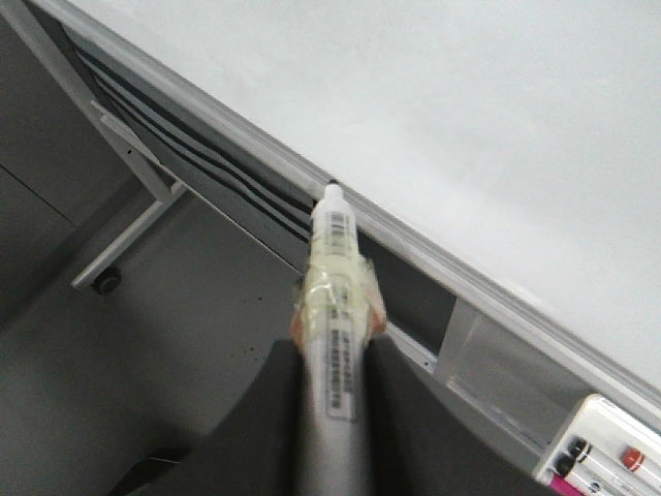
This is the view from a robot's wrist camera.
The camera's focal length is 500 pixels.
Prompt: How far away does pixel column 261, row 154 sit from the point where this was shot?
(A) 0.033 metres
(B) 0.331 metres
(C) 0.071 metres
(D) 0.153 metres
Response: (B)

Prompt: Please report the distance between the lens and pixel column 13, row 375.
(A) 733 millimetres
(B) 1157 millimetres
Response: (B)

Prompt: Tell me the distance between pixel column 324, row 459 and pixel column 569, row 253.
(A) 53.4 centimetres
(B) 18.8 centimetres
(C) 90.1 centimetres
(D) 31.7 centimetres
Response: (B)

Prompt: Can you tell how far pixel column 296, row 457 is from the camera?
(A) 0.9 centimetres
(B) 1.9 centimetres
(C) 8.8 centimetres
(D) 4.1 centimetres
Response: (C)

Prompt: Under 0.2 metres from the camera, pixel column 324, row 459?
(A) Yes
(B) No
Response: (A)

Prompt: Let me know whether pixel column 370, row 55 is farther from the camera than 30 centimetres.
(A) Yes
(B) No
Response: (B)

